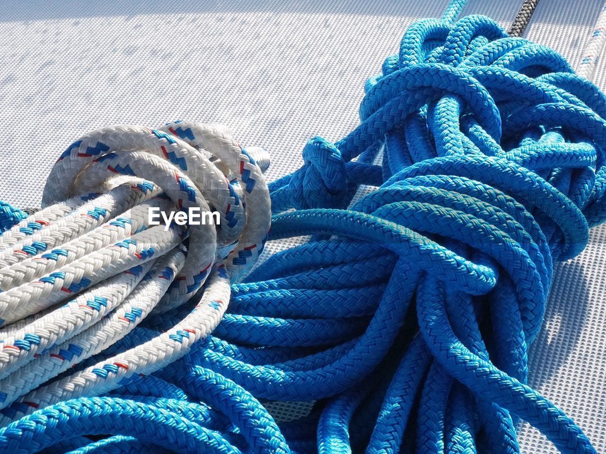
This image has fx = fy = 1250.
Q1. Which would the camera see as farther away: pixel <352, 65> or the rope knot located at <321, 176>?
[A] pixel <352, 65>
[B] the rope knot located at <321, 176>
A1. [A]

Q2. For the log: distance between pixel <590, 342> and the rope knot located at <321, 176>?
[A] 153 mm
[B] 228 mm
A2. [A]

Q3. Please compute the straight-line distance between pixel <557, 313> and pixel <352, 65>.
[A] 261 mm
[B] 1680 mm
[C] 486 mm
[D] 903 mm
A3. [A]

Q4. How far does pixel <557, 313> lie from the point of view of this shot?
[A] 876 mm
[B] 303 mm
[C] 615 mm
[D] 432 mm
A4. [C]

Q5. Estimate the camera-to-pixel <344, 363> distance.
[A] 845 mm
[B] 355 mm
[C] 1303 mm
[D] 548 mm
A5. [D]

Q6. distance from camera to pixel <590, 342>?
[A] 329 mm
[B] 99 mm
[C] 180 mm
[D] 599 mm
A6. [D]

